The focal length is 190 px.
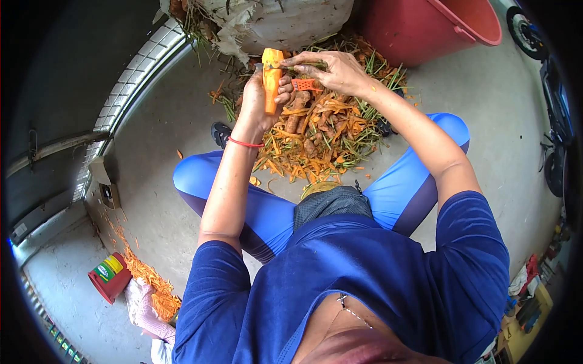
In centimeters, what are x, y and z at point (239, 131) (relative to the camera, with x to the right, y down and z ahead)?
(-8.6, -8.3, 28.5)

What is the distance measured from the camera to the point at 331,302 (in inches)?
6.74

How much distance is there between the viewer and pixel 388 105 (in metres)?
0.260

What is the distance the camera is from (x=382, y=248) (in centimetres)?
20.9

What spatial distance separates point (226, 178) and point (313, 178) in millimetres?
582

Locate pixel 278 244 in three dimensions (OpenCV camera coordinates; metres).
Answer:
(-0.033, 0.146, 0.425)

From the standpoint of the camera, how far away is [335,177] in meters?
0.831

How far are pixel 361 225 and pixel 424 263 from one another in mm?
197

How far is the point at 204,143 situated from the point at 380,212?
0.824 m

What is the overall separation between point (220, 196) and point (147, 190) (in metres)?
1.080

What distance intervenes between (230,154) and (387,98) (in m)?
0.278

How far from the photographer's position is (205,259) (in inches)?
9.16

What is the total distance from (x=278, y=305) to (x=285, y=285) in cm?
2.7

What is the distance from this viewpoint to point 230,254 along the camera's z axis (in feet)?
0.841

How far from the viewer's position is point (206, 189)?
32.6 cm

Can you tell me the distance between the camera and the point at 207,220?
0.985 ft

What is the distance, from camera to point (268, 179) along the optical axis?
86.4cm

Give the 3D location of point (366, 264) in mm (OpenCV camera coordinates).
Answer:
(85, 95, 188)
